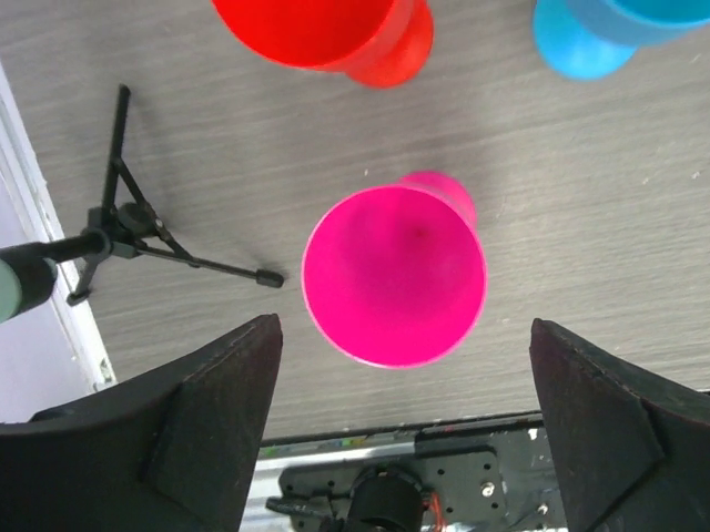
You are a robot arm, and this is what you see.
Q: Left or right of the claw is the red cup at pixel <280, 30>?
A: left
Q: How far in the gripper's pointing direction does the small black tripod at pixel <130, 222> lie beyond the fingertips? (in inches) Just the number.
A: 5.9
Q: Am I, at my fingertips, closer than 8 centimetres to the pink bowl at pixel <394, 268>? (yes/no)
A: No.
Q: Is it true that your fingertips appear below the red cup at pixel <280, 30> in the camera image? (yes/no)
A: Yes.
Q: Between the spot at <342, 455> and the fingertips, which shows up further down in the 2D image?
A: The spot at <342, 455>.
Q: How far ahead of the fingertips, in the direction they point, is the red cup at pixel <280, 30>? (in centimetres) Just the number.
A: 13.2
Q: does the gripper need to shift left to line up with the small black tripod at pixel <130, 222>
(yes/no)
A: Yes.
